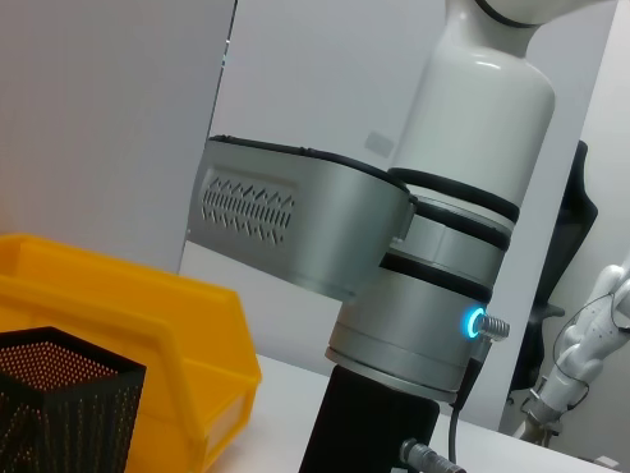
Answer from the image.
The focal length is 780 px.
How far off is the spot at [12, 248] from whoever took this picture? Roughly is fine.
598 mm
whether the spot at [614, 364] is farther from the viewer than the spot at [606, 293]
(yes/no)
yes
From the camera's point of view, is the spot at [561, 248] or the spot at [139, 344] farther away?
the spot at [561, 248]
Determine the distance from the spot at [465, 246] to the spot at [12, 248]. Roughly is fine.
396 mm
what depth is the spot at [465, 246] at
Roughly is fine.
334 mm
The spot at [139, 344] and the spot at [606, 293]: distance? Roughly is fine.
1734 mm
How far is the spot at [65, 358] from me, looking through this camera? Roughly is fine.
429 mm
